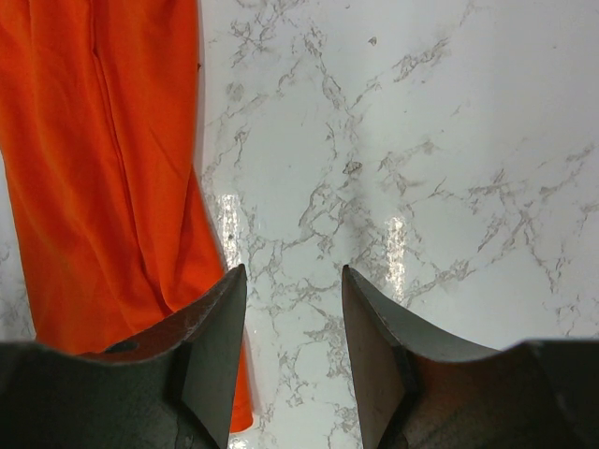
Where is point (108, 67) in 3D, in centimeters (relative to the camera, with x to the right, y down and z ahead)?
(-12.9, -10.7, 24.6)

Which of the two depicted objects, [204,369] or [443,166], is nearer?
[204,369]

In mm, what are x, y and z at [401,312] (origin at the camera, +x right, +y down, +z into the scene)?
(27, 23, 97)

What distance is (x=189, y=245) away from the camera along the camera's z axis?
0.841 ft

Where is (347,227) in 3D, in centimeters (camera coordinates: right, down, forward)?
(3.4, 0.2, 24.8)

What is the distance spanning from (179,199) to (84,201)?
0.221ft

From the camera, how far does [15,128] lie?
0.845 ft

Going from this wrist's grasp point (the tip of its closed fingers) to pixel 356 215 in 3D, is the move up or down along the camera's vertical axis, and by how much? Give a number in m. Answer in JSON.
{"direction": "up", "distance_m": 0.027}

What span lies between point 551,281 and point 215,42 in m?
0.27

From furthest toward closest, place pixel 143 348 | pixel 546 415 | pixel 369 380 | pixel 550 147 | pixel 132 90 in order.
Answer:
pixel 132 90, pixel 550 147, pixel 369 380, pixel 143 348, pixel 546 415

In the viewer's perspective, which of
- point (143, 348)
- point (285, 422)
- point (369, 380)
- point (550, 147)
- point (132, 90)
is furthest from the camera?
point (285, 422)

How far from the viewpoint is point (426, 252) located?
242mm

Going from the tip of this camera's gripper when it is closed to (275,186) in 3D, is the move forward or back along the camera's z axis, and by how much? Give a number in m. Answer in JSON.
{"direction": "forward", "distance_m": 0.104}

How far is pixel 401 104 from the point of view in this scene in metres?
0.24

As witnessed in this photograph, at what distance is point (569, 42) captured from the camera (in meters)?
0.22

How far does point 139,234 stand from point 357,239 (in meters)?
0.15

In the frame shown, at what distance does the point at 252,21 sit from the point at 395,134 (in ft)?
0.40

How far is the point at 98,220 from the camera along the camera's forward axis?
25.2 centimetres

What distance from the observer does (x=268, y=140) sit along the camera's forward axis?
0.25m

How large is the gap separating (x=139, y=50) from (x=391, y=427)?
26.0cm

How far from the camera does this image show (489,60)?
8.89 inches

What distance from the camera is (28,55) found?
25.9cm

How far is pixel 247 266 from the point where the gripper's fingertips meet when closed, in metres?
0.12

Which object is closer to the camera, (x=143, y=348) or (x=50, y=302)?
(x=143, y=348)

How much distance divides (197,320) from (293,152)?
174 millimetres

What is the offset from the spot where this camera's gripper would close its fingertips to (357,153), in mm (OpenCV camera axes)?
(41, -68, 94)

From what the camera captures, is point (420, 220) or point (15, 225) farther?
point (15, 225)
